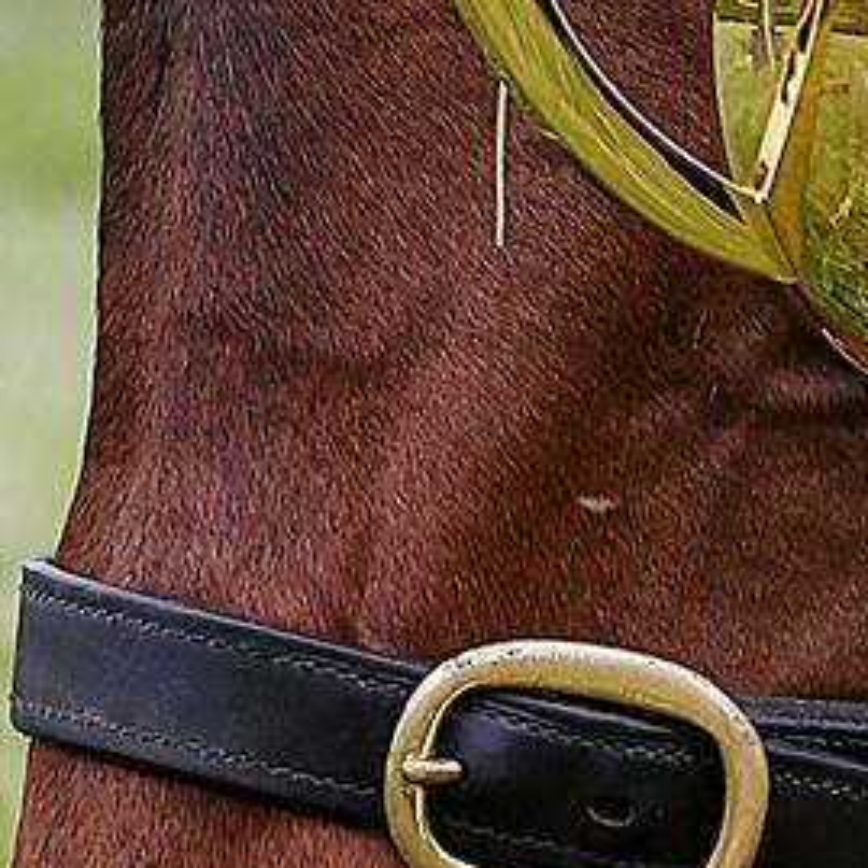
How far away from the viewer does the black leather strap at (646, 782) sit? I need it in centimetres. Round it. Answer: Roughly 98 centimetres from the viewpoint.
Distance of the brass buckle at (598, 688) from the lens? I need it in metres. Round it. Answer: Its depth is about 0.97 metres.
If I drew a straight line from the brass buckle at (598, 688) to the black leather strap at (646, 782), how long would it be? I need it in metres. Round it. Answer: Close to 0.02 metres.
